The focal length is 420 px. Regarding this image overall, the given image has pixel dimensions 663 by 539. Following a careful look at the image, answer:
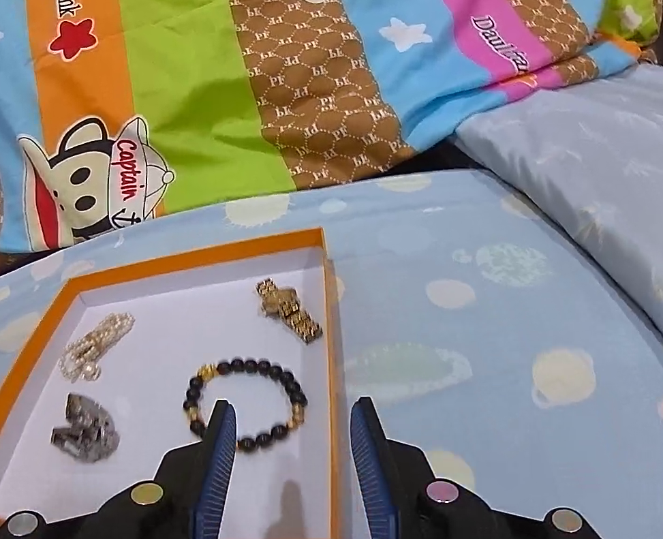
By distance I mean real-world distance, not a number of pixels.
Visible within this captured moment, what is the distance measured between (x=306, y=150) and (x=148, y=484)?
43.5 cm

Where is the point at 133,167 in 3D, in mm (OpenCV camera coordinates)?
(-243, -133, 478)

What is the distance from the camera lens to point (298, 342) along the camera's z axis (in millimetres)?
239

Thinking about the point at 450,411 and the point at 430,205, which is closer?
the point at 450,411

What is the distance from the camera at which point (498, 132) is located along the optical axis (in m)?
0.372

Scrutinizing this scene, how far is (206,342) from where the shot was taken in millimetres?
251

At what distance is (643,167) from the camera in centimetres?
28.4

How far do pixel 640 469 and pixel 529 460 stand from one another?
2.25 inches

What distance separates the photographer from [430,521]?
0.069 m

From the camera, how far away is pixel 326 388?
0.684ft

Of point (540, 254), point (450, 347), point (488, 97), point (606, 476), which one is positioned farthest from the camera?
point (488, 97)

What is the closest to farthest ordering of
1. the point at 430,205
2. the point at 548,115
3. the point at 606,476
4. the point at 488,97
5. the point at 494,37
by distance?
1. the point at 606,476
2. the point at 430,205
3. the point at 548,115
4. the point at 488,97
5. the point at 494,37

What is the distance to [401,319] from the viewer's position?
0.241 metres

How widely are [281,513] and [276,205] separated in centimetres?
28.3

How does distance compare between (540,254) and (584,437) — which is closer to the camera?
(584,437)

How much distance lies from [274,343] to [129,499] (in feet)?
0.578

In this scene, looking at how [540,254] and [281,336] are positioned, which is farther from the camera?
[540,254]

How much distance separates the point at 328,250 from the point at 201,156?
26.0 cm

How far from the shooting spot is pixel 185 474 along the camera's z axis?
8.0 centimetres

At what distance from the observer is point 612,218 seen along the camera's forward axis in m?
0.237

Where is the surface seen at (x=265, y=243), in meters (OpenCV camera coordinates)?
(-0.045, -0.018, 0.289)

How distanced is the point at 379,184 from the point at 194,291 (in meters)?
0.198

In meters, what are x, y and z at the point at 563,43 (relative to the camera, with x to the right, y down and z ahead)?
(0.338, -0.330, 0.477)
